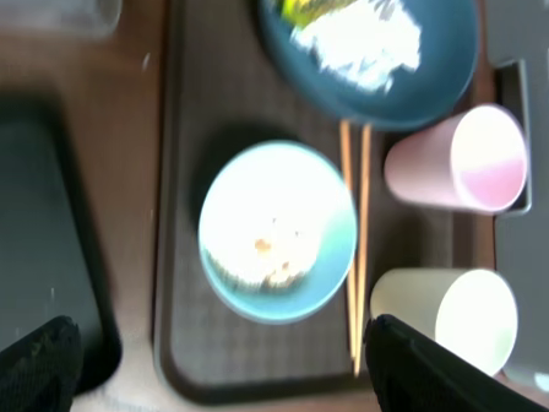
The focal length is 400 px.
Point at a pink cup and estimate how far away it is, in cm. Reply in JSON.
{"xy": [456, 168], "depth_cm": 27.7}
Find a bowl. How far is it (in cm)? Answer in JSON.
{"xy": [280, 180], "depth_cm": 30.8}
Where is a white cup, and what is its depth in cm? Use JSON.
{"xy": [454, 304], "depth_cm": 27.2}
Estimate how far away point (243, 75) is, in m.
0.323
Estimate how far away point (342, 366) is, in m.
0.338
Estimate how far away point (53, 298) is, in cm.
26.9
